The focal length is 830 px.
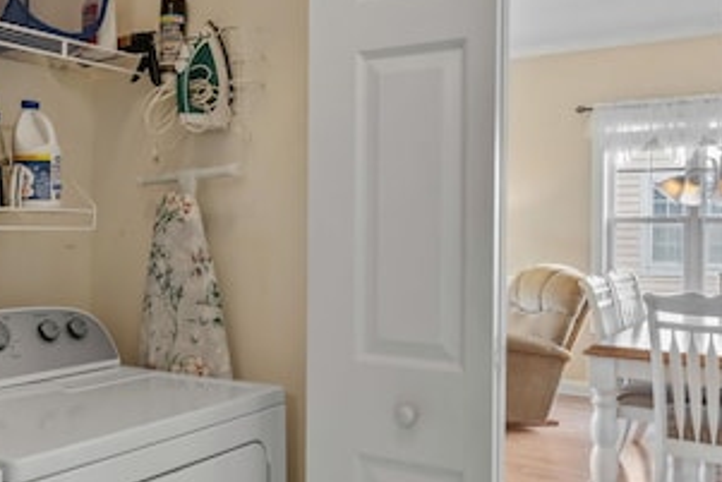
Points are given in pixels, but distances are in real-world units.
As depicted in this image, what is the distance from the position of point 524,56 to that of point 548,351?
8.55 ft

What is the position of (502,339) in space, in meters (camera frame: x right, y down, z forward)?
(0.25, 0.18, 1.60)

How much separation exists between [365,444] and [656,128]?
537 cm

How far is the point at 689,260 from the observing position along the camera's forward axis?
6.54 m

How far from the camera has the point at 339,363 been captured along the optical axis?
1.70 meters

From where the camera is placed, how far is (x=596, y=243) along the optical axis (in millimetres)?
6712

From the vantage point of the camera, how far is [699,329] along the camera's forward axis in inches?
139

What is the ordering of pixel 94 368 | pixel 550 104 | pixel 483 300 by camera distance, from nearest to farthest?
1. pixel 483 300
2. pixel 94 368
3. pixel 550 104

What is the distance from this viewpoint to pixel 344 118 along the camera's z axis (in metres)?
1.69

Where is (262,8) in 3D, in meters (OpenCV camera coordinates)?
(-0.23, -0.54, 1.91)

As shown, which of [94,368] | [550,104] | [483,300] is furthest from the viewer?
[550,104]

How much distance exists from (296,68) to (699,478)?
324 cm

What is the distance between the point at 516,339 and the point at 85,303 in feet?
12.4

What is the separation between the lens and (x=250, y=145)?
1.93m

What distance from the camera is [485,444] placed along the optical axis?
1.56 m

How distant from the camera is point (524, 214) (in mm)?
7003

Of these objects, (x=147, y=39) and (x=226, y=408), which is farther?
(x=147, y=39)

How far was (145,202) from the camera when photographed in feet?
6.86

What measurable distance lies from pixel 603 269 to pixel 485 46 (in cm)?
538

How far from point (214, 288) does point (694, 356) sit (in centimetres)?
231

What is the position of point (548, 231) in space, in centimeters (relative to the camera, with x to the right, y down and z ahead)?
(145, -8, 692)

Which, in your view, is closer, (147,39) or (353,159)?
(353,159)
